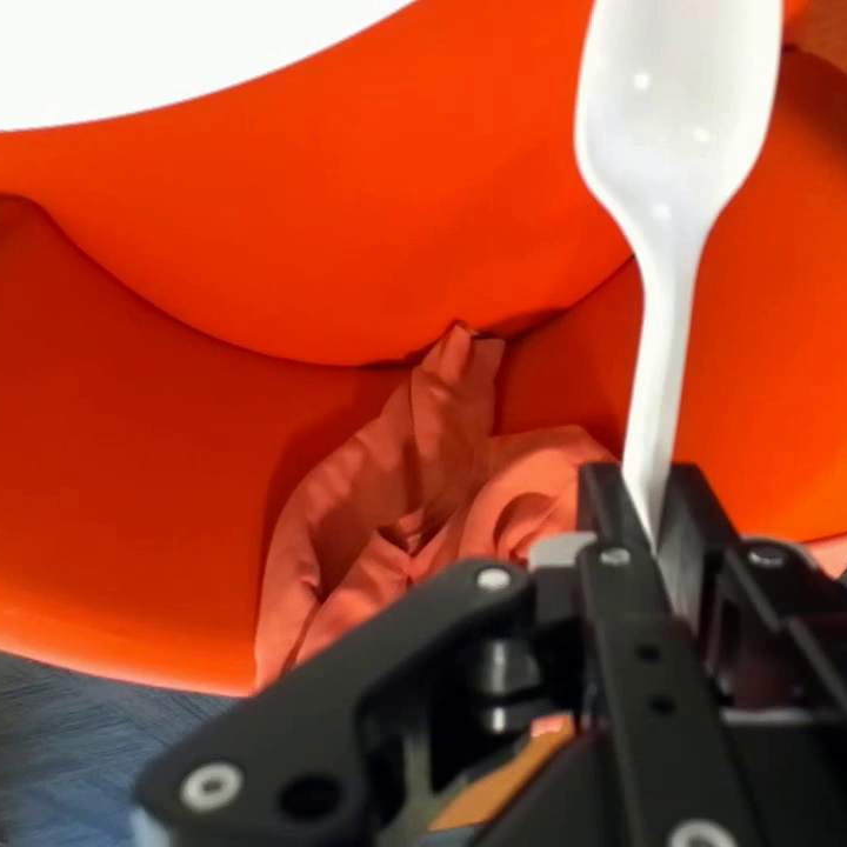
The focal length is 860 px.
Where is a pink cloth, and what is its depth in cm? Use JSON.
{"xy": [427, 494], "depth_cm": 92.4}
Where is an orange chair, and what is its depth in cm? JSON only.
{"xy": [73, 458], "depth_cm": 76.3}
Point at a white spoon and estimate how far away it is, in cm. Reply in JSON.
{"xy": [678, 119], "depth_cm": 17.9}
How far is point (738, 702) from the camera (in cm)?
12.7
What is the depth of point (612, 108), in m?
0.18
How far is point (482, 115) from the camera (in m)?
0.78
